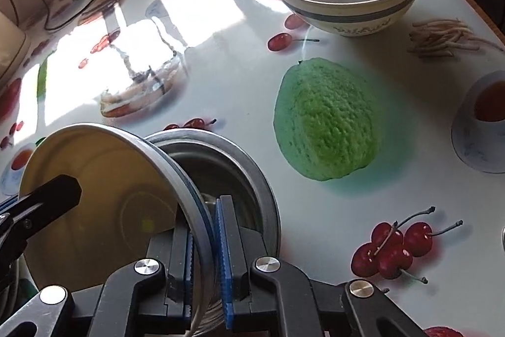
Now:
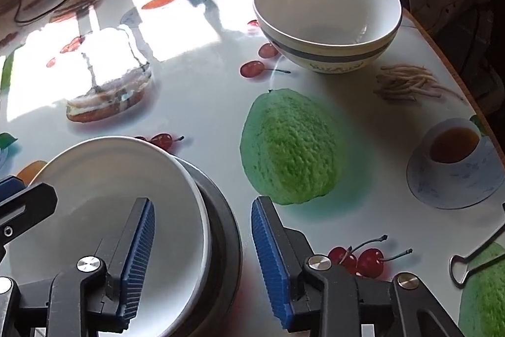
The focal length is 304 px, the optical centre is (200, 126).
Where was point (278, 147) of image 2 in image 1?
[313, 120]
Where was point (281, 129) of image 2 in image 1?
[314, 101]
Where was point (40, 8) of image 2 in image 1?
[68, 13]
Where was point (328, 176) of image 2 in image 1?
[367, 146]
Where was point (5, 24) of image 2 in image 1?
[36, 34]
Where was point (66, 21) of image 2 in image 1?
[93, 22]
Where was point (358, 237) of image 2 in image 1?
[404, 210]
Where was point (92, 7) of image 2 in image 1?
[117, 4]
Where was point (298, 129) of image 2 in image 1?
[333, 98]
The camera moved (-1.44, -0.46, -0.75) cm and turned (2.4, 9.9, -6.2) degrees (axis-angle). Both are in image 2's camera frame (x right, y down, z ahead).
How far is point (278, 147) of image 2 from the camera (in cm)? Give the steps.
In image 1: (313, 120)
Lens distortion: too large to triangulate
Depth ~ 20.5 cm
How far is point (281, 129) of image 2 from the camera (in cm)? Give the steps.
In image 1: (314, 101)
Lens distortion: too large to triangulate
Depth ~ 21.2 cm
